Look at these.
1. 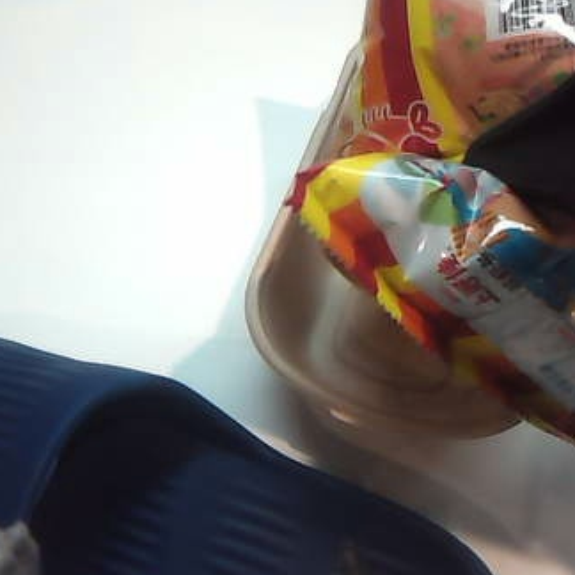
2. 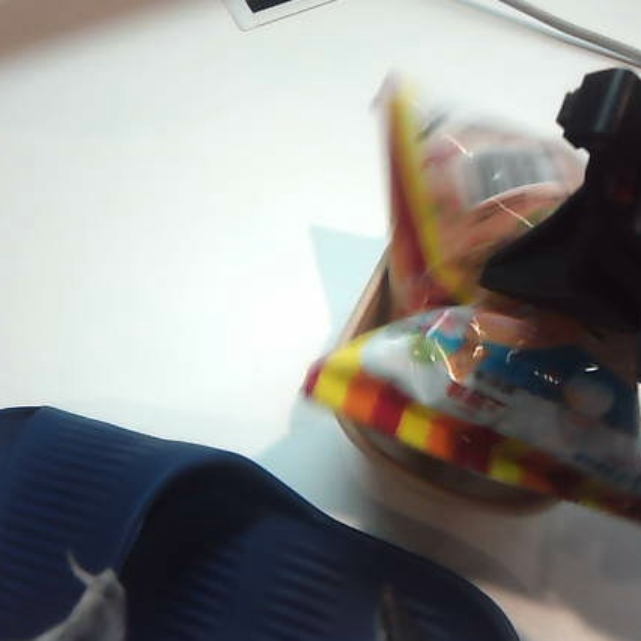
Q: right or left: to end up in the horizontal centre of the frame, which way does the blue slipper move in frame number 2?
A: right
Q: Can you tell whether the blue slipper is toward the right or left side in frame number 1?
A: left
